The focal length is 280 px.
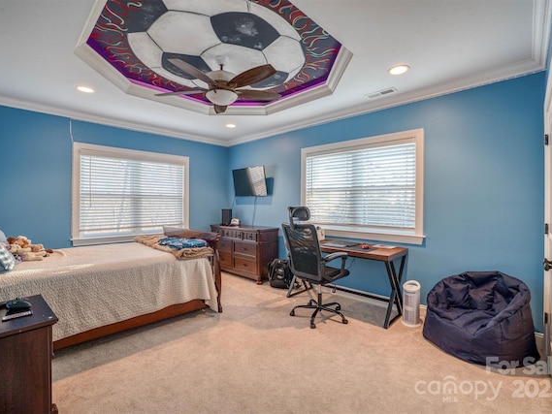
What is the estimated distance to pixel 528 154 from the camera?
8.34ft

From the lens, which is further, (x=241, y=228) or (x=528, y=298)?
(x=241, y=228)

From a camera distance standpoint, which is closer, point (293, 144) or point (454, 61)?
point (454, 61)

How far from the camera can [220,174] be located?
567cm

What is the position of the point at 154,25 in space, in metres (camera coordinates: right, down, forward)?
(-0.94, -1.41, 2.18)

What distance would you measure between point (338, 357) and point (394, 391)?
1.63ft

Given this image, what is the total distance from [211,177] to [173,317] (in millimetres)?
3037

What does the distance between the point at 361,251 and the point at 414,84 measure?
1874 mm

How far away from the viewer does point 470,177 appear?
2.87 metres

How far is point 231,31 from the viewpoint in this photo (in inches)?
88.0

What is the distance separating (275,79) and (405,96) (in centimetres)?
152

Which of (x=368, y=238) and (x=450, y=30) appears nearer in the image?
(x=450, y=30)

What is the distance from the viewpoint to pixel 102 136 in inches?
164

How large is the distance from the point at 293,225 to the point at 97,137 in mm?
3302

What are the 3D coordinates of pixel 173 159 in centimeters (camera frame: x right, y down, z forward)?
(-183, -84, 497)

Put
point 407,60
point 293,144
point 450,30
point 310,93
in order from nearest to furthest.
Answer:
point 450,30 → point 407,60 → point 310,93 → point 293,144

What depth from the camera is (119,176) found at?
4.40 metres

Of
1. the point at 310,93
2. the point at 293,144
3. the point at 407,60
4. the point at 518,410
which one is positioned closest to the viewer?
the point at 518,410

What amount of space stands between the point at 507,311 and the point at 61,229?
5033mm

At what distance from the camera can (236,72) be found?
2929mm

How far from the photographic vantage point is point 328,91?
3.24 m

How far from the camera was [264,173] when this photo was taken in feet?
16.3

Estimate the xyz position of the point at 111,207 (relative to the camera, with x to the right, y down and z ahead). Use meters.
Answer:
(-2.54, 0.00, 4.32)
